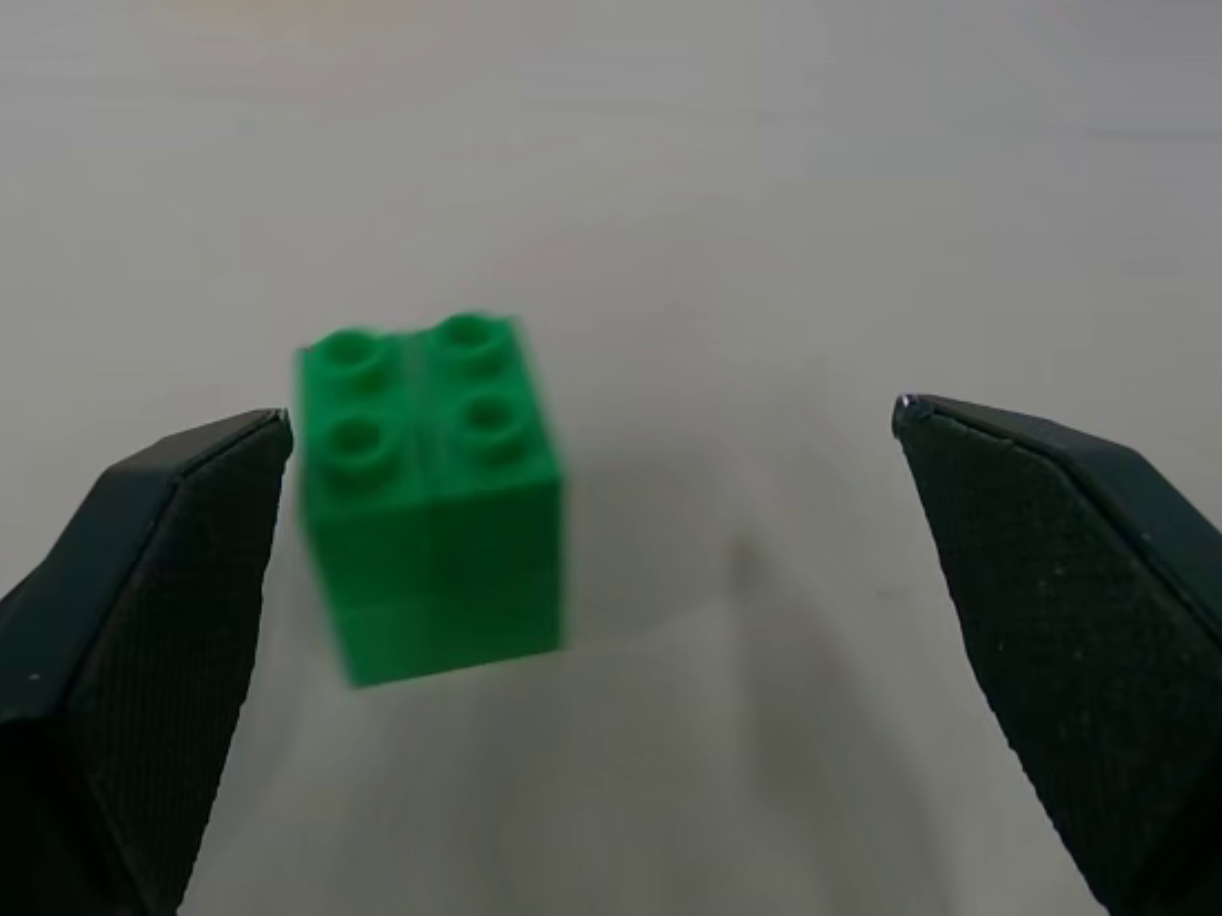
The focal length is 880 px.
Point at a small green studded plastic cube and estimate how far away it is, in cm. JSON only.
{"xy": [433, 497], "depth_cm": 10.6}
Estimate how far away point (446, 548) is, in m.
0.11
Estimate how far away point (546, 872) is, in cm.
10.5
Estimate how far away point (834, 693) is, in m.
0.12
